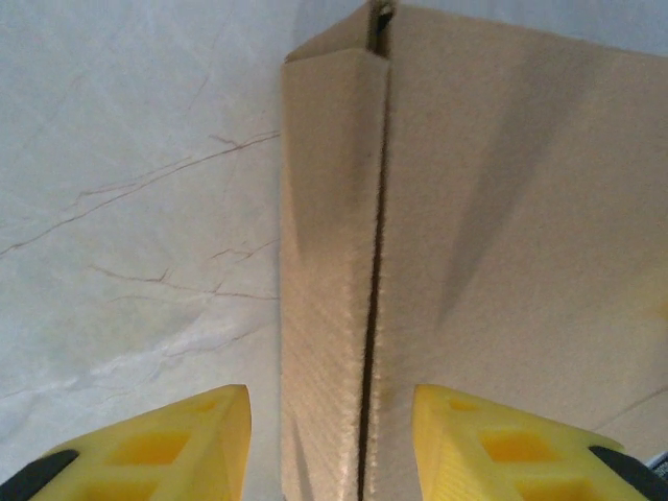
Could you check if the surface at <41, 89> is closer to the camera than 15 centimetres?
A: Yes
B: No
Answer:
A
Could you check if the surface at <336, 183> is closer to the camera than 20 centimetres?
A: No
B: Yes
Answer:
B
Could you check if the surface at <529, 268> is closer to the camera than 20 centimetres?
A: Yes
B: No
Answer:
A
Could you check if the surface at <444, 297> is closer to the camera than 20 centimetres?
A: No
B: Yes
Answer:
B
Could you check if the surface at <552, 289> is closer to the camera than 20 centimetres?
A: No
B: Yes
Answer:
B
